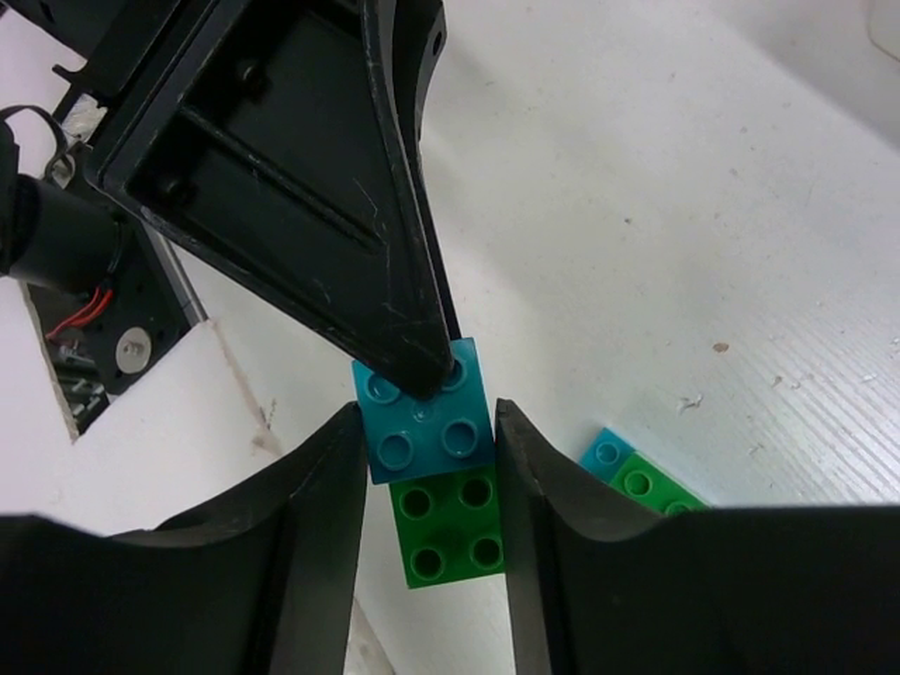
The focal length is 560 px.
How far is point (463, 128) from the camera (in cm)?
29.7
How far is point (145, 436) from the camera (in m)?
0.339
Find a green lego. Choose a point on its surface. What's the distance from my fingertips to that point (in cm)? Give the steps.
Where the fingertips would meet: pixel (433, 413), depth ≈ 14.9 cm
Green lego: pixel (445, 512), depth ≈ 14.0 cm
Ahead = object depth - fingertip depth = 14.0 - 14.9 = -0.9 cm
Right of the fingertips ≈ 0.3 cm
Down from the fingertips ≈ 2.4 cm
Distance = √(ahead² + right² + down²) = √((-0.9)² + 0.3² + 2.4²) = 2.6 cm
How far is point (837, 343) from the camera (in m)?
0.216
